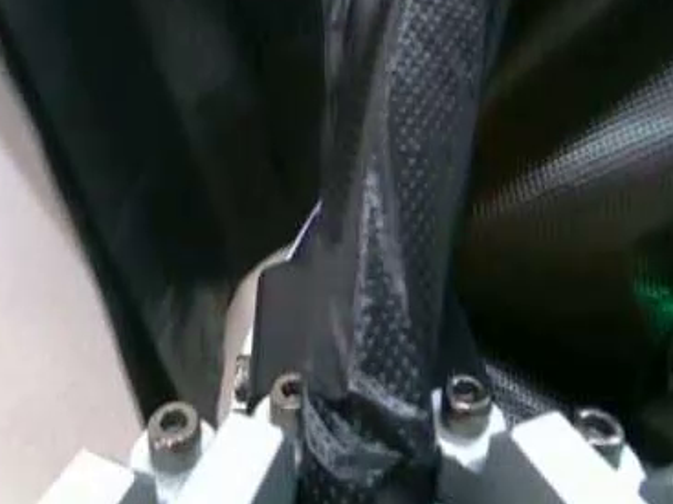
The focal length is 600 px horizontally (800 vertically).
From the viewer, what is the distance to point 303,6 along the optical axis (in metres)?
0.392

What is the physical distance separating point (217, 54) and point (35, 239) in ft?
0.495

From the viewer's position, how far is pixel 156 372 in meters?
0.314

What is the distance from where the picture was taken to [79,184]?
0.278 metres

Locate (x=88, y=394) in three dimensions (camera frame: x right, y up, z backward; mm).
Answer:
(-176, -76, -409)

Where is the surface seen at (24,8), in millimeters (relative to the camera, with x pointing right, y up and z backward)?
(-144, 84, -263)

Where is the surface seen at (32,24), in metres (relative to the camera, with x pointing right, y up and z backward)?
(-0.142, 0.079, -0.266)

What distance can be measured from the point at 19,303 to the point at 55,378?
0.155 feet

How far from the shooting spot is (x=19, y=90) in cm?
26.3

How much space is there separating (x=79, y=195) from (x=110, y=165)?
0.94 inches

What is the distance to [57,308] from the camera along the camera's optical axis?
39.0 cm

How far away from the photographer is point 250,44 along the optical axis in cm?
39.8

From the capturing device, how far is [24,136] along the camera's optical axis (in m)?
0.368

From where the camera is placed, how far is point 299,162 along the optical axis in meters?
0.446

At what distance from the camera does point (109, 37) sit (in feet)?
1.015
